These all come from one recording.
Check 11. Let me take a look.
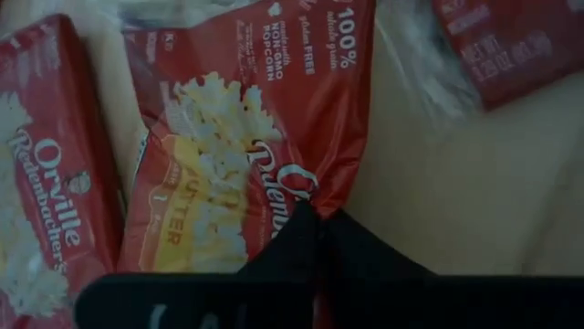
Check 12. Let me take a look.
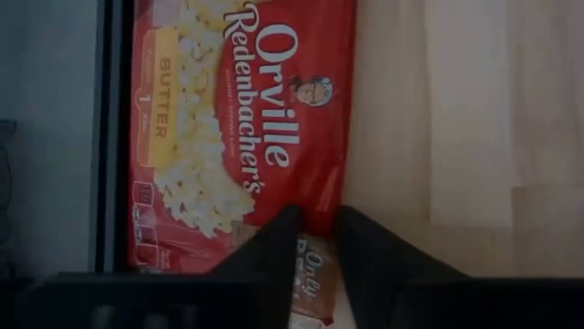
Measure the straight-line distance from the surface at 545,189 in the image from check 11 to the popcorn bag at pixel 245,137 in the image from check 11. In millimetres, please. 99 mm
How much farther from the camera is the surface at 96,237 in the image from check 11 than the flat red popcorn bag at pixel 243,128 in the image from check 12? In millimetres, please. 27 mm
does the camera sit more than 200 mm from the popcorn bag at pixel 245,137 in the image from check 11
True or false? false
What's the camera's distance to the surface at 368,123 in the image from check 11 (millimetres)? 99 mm
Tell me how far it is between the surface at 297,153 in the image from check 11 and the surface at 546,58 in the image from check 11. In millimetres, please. 77 mm
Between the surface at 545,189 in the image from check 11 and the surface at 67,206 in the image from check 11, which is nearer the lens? the surface at 545,189 in the image from check 11
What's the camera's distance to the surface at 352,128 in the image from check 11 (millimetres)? 97 mm
